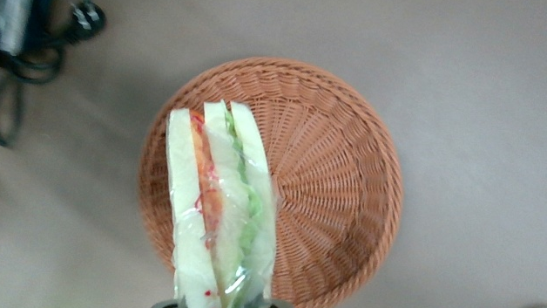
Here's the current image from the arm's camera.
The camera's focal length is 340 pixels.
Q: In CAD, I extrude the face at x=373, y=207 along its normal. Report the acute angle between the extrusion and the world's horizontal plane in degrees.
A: 29 degrees
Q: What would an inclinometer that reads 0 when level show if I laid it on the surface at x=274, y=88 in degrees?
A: 57 degrees
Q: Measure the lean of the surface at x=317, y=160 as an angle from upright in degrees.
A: 87 degrees
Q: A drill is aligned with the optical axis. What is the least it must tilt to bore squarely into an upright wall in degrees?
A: 80 degrees
